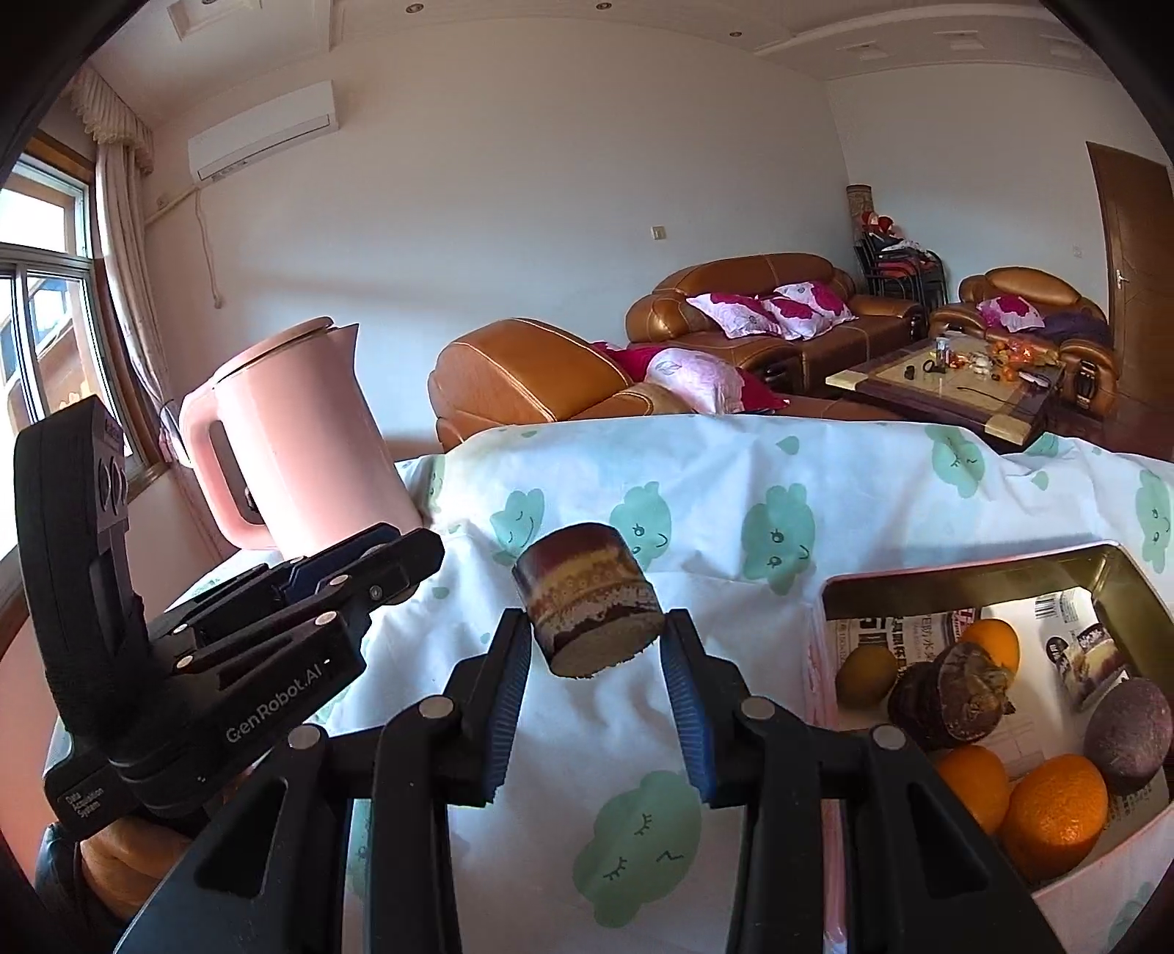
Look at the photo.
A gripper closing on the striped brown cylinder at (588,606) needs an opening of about 3.0 cm.
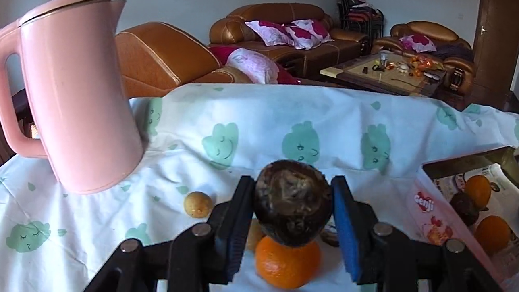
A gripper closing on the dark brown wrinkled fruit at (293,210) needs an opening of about 3.7 cm.
